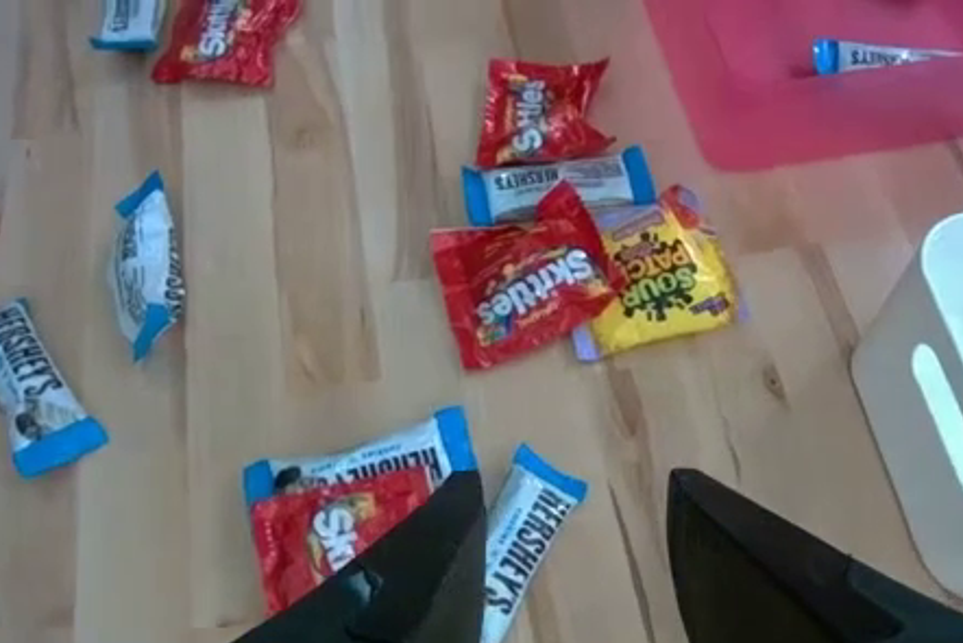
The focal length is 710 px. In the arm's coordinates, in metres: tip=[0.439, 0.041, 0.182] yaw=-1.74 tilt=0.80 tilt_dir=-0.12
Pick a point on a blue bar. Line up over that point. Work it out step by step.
Blue bar: at (519, 530)
Going straight down, the gripper lands at: (575, 637)
Gap right in the picture: about -0.022 m
Gap up in the picture: about 0.038 m
Picture right, in the arm's axes = (cos(yaw), sin(yaw)) = (cos(-1.74), sin(-1.74)) = (-0.168, -0.986)
Picture up, in the arm's axes = (-sin(yaw), cos(yaw)) = (0.986, -0.168)
Move = gap right * picture right + gap up * picture up = -0.022 * (-0.168, -0.986) + 0.038 * (0.986, -0.168) = (0.041, 0.015) m
Goal = tip + move = (0.439, 0.041) + (0.041, 0.015) = (0.480, 0.056) m
Length of the move = sqrt(0.041^2 + 0.015^2) = 0.044 m
Lined up before the move (within 0.02 m)? 0.044 >= 0.02, so no
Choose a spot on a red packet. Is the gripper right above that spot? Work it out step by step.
Red packet: at (332, 530)
Going straight down, the gripper lands at: (575, 637)
Gap right in the picture: about -0.094 m
Gap up in the picture: about 0.038 m
Picture right, in the arm's axes = (cos(yaw), sin(yaw)) = (cos(-1.74), sin(-1.74)) = (-0.168, -0.986)
Picture up, in the arm's axes = (-sin(yaw), cos(yaw)) = (0.986, -0.168)
Move = gap right * picture right + gap up * picture up = -0.094 * (-0.168, -0.986) + 0.038 * (0.986, -0.168) = (0.053, 0.086) m
Goal = tip + move = (0.439, 0.041) + (0.053, 0.086) = (0.492, 0.127) m
Length of the move = sqrt(0.053^2 + 0.086^2) = 0.101 m
Lined up (within 0.02 m)? 0.101 >= 0.02, so no
